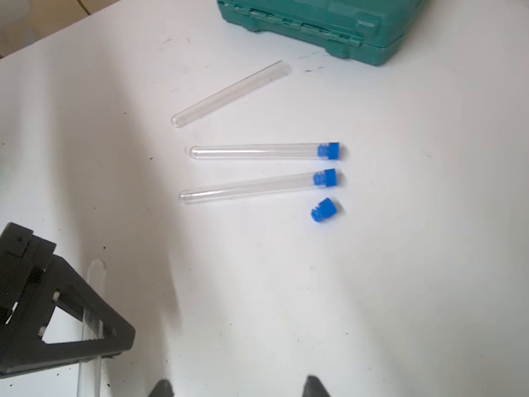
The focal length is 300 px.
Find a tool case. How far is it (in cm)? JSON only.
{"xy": [350, 8], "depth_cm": 32.3}
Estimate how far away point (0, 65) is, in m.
0.51
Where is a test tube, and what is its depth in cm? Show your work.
Location: (323, 178)
Edges: (180, 199), (337, 176)
Apparent size = sqrt((337 - 180)**2 + (199 - 176)**2) = 159 px
Actual size ~ 16.2 cm
Distance from the camera = focal length * actual size / apparent size = 300 * 16.2 / 159 = 30.6 cm
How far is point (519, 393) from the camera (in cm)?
21.3
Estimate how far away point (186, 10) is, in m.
0.46
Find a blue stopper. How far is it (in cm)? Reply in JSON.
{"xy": [326, 210], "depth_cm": 28.3}
